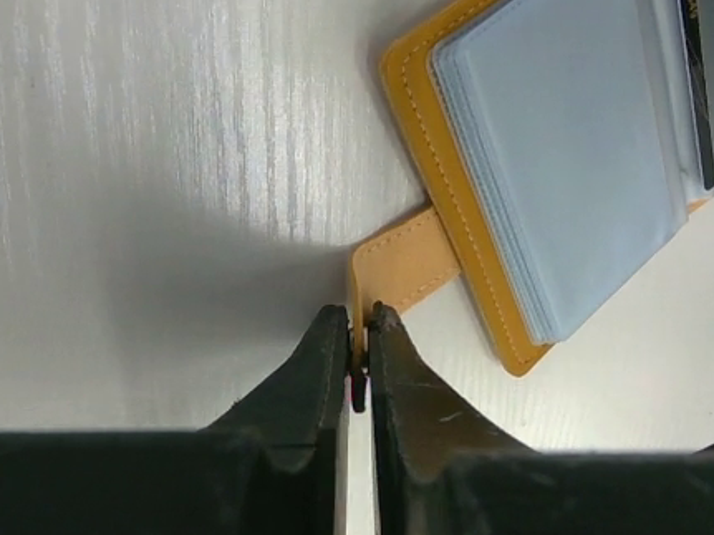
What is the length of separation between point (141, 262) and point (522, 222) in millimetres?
89

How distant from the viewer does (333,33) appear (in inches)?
4.90

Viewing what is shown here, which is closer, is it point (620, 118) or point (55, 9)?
point (55, 9)

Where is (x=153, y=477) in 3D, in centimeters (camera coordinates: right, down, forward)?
(-1.0, 1.1, 3.4)

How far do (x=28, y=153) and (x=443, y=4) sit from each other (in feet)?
0.28

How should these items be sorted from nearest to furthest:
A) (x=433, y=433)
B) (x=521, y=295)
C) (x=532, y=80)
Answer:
(x=433, y=433) → (x=532, y=80) → (x=521, y=295)

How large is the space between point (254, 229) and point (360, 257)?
2.7cm

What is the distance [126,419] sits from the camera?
5.20 inches

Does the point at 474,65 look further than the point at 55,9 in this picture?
Yes

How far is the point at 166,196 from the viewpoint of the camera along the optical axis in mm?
119

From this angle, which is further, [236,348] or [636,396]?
[636,396]

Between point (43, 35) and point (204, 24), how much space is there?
26mm

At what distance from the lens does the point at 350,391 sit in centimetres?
15.2

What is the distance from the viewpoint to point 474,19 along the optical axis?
0.431 feet

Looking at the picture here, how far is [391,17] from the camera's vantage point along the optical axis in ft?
0.42

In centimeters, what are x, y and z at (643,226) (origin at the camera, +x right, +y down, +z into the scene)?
(8.2, -1.2, 18.3)

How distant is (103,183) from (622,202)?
5.20 inches

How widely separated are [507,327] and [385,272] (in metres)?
0.04

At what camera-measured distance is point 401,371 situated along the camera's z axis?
10.3 cm

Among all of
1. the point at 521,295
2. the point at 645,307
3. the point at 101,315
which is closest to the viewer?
the point at 101,315

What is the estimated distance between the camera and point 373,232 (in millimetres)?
147

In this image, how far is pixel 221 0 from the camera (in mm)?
112

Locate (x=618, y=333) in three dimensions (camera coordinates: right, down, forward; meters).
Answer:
(0.086, 0.022, 0.212)
